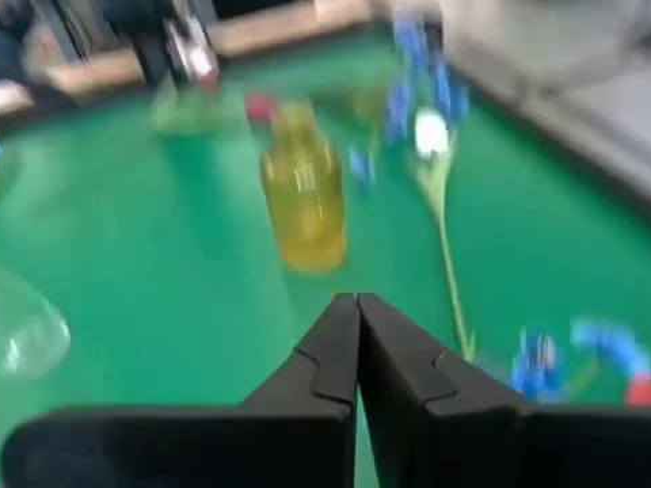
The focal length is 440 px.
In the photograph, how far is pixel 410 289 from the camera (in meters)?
0.345

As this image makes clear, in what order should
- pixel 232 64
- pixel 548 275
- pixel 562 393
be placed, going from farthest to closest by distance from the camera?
pixel 232 64
pixel 548 275
pixel 562 393

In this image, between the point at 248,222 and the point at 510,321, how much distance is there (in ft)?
0.803

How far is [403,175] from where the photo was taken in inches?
17.45

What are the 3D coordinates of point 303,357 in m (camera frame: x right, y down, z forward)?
(-0.004, 0.018, 0.070)

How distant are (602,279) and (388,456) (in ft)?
1.041

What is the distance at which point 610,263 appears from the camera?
0.336 meters

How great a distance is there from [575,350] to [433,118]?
273 mm

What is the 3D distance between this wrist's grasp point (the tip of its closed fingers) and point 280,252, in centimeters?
28.4

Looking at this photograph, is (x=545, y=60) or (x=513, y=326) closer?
(x=513, y=326)

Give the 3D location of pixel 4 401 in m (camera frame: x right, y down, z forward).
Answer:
(-0.242, 0.119, 0.316)

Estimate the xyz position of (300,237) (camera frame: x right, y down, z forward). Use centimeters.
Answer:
(-2.1, -0.5, 34.8)

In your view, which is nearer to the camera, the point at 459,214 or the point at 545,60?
the point at 459,214

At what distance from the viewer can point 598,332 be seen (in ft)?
0.987

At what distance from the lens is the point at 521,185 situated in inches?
16.21

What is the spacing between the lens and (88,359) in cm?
33.3

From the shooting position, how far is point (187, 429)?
33 mm

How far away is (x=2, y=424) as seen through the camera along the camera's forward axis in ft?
0.996

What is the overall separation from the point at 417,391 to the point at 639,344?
0.303 metres

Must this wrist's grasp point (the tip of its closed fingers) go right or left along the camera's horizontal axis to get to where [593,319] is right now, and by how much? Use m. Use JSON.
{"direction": "right", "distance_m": 0.179}

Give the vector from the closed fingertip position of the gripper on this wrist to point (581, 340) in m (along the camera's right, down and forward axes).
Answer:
(0.165, 0.047, 0.189)

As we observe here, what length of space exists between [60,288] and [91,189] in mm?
149

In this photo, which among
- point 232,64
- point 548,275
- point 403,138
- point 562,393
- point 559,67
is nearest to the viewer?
point 562,393

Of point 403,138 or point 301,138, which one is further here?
point 403,138

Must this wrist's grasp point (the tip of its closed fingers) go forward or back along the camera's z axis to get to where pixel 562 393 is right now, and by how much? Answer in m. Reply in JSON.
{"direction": "forward", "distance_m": 0.166}

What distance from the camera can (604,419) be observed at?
35mm

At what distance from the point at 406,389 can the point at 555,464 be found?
0.032m
